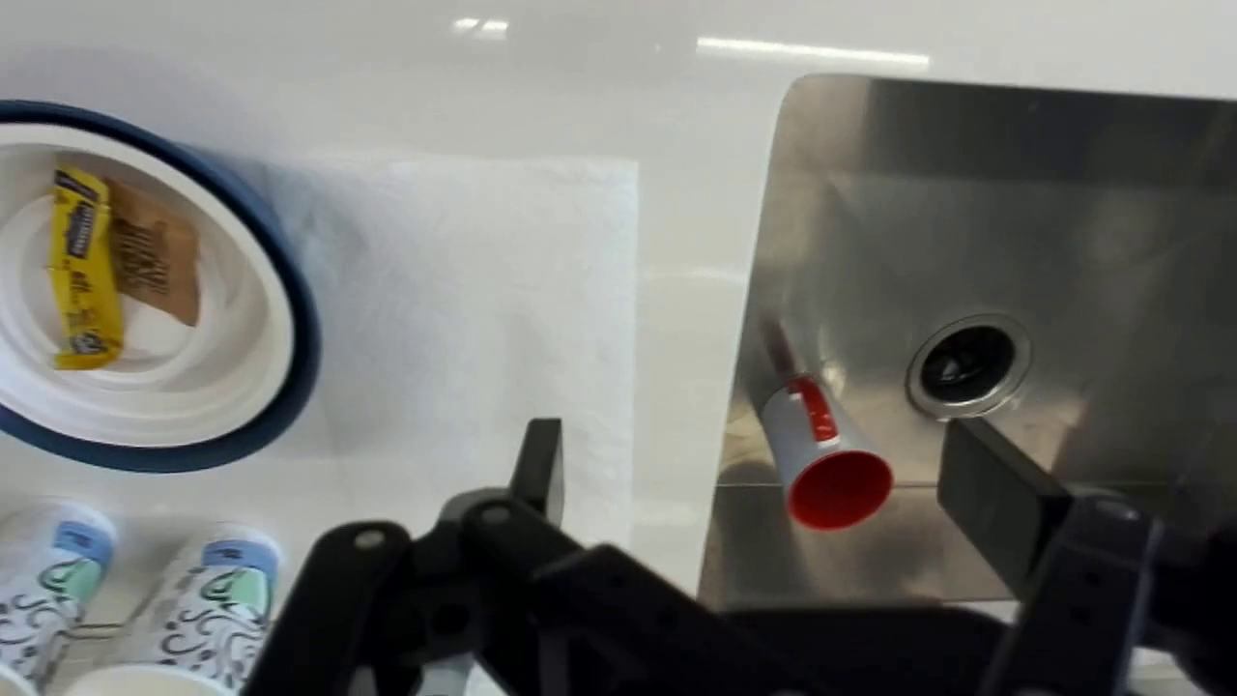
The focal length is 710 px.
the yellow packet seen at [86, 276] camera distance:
0.322 m
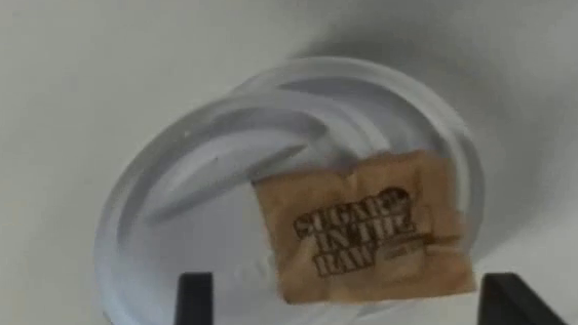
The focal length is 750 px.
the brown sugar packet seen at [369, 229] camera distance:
0.223 m
